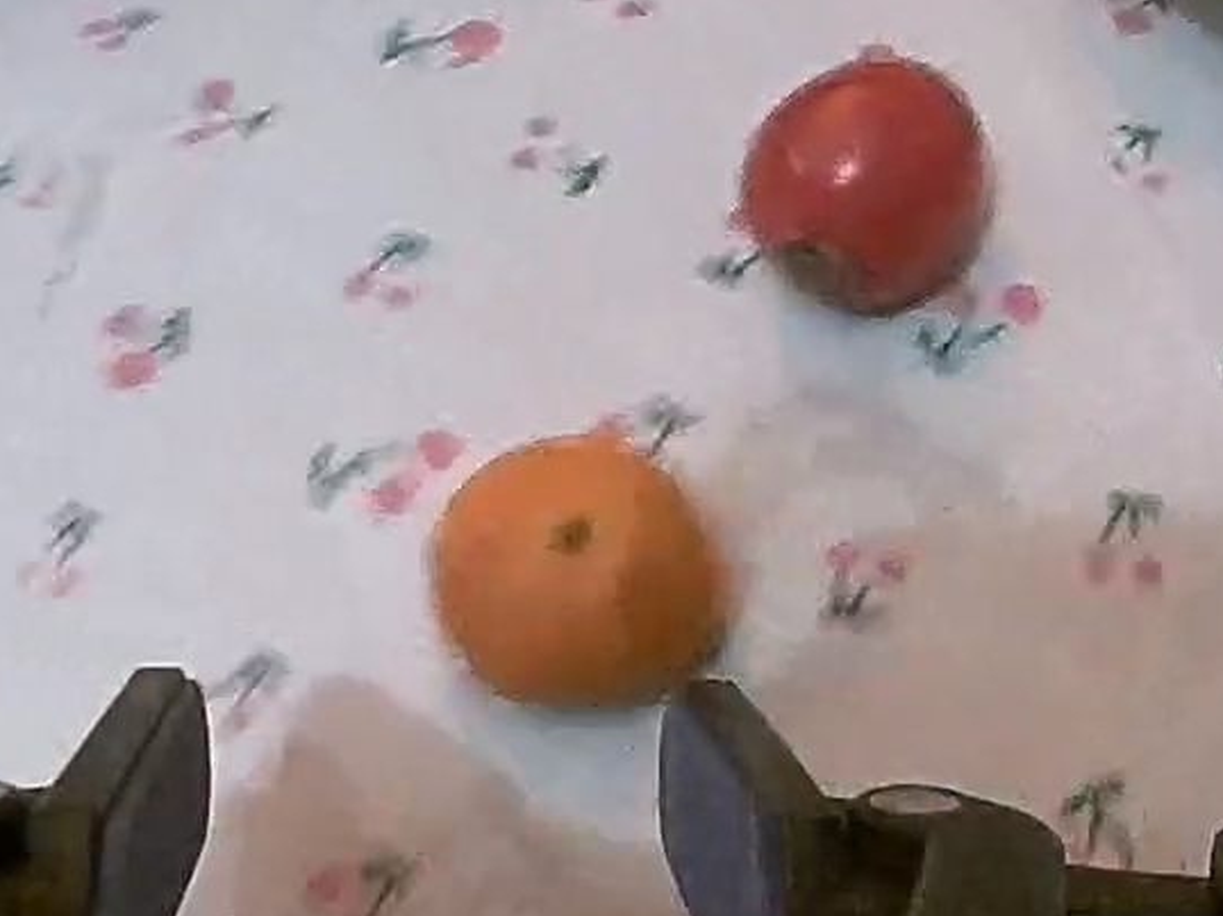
Query: If this photo were cropped to just its right half, would most of the red tomato near (869, 182) survive the crop?
Result: Yes
Query: In this photo, which way should my eyes move to go from the small orange near (573, 569) to the red tomato near (869, 182), right or left?
Result: Right
